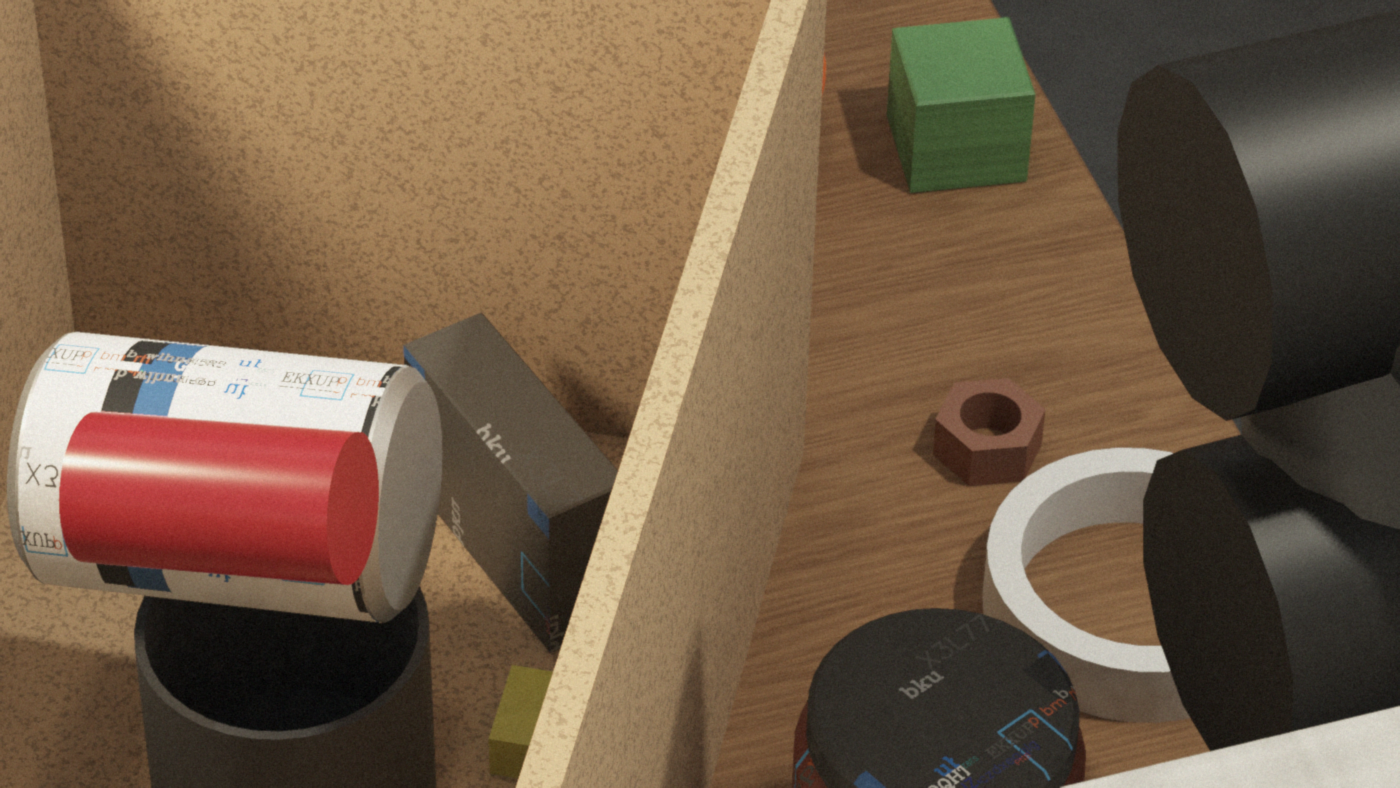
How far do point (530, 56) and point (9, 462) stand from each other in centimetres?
21.0

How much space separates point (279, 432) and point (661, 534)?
0.115m

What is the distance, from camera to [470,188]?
1.301m

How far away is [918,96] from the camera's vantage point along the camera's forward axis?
1.430 m

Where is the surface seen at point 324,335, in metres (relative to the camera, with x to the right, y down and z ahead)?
(-0.125, -0.019, 1.361)

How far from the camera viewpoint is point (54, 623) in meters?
1.301

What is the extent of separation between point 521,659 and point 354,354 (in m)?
0.134

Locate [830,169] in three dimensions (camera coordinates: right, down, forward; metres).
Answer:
(0.047, -0.080, 1.467)

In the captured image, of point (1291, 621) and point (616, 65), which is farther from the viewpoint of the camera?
point (616, 65)

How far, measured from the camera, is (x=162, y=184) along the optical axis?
1329 millimetres

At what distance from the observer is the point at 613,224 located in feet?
4.259

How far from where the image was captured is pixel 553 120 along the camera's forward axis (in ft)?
4.177

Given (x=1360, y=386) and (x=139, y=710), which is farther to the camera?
(x=139, y=710)

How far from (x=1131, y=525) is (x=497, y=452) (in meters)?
0.219

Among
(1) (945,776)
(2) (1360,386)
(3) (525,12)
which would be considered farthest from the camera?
(3) (525,12)

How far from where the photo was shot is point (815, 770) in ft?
3.790

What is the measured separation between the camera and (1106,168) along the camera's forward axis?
266.0cm
